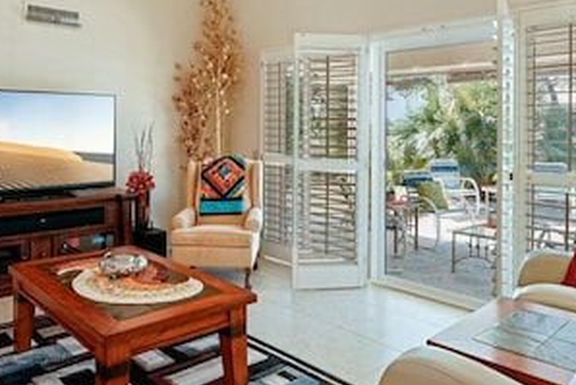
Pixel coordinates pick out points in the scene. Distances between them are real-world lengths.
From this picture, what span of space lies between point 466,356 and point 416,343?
5.08 feet

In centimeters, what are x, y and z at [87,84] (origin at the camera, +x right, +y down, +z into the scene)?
(-178, -98, 439)

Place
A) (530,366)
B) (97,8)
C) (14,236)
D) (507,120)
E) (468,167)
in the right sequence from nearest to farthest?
(530,366) → (507,120) → (14,236) → (97,8) → (468,167)

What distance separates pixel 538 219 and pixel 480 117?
2.14 m

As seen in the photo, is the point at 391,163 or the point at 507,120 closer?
the point at 507,120

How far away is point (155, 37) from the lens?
15.7ft

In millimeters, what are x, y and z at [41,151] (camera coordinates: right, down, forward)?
(-1935, -337, 3941)

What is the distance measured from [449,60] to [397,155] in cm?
106

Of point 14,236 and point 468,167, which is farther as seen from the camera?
point 468,167

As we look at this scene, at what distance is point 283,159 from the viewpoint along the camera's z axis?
15.3 ft

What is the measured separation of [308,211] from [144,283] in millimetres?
1949

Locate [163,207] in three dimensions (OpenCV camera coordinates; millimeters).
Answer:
(-1245, 124, 5091)

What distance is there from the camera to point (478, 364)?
1.45 metres

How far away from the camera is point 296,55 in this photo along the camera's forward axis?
3.90 metres

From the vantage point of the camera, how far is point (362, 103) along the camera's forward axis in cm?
403

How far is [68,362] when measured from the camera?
2744 millimetres

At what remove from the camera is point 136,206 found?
176 inches

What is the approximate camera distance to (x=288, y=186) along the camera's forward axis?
4686 mm

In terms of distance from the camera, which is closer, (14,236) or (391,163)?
(14,236)

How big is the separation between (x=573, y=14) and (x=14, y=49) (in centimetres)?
402

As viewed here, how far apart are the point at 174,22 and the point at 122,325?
366 cm

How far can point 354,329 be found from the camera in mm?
3303

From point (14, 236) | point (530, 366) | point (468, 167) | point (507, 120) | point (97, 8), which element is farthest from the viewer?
point (468, 167)
